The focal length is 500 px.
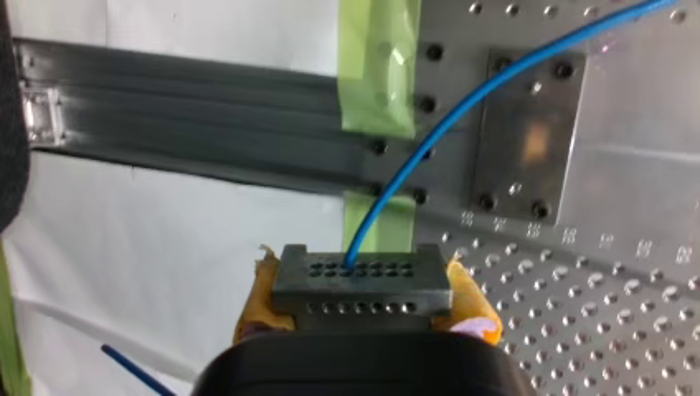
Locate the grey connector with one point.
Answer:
[360, 281]

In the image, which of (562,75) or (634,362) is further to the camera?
(634,362)

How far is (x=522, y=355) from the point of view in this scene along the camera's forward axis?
0.328m

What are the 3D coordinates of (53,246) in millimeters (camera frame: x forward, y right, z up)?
(474, -283, -33)

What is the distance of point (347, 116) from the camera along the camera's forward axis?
0.324 m

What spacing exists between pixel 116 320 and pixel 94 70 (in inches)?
9.11

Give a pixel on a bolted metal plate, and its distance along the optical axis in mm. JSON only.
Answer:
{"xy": [530, 139], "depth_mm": 285}

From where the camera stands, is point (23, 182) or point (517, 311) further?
point (23, 182)

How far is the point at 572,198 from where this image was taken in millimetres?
290

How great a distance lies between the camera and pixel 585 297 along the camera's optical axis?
11.92 inches

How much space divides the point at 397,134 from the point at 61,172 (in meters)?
0.308

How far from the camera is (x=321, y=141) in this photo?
0.342 meters

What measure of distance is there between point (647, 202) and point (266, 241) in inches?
9.88

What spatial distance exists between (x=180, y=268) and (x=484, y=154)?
0.879 feet

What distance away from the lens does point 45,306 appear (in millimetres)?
508

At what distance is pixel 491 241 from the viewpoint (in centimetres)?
31.4

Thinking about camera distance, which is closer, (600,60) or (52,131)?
(600,60)

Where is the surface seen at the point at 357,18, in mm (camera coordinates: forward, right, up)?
(301, 3, 116)

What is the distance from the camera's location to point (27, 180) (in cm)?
45.7
